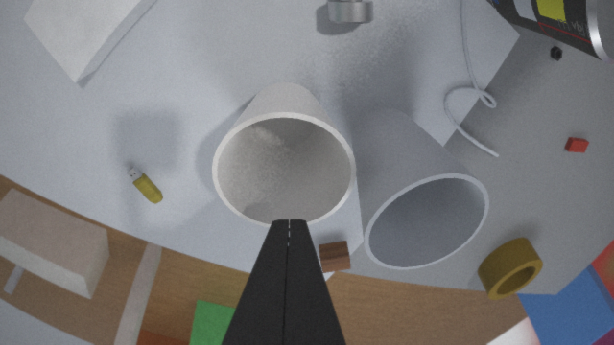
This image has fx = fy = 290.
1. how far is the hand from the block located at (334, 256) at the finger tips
18.8cm
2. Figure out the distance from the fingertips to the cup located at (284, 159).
10.0cm
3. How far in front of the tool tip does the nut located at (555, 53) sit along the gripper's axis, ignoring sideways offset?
12.2cm
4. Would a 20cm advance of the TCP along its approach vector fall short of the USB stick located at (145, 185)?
nope
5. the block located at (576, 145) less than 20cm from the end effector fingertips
nope
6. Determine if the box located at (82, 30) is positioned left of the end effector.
yep
